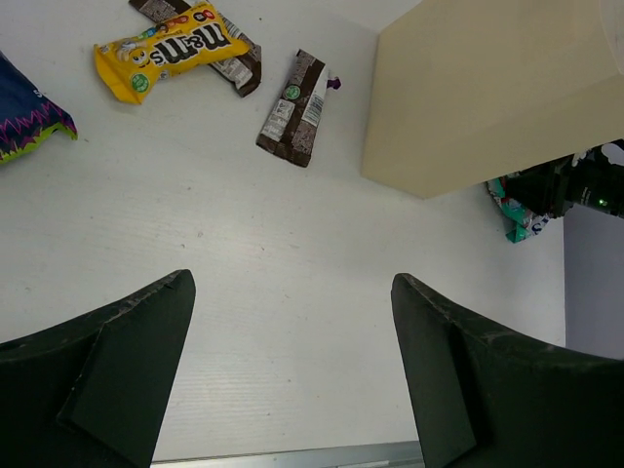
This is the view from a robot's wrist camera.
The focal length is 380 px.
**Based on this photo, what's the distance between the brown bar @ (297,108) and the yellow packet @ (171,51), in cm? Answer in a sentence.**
From the brown bar @ (297,108) to the yellow packet @ (171,51) it is 13.7 centimetres.

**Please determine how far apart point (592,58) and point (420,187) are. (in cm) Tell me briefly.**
The Euclidean distance from point (592,58) to point (420,187) measures 24.1 centimetres.

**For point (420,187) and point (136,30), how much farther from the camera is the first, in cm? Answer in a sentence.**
Measured from the camera, point (420,187) sits behind point (136,30) by 12.2 centimetres.

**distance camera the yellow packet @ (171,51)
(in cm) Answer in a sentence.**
From where the picture was taken, the yellow packet @ (171,51) is about 33.5 centimetres away.

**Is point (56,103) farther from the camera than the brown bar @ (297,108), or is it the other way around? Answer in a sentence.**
Comparing point (56,103) with the brown bar @ (297,108), the object at greater depth is the brown bar @ (297,108).

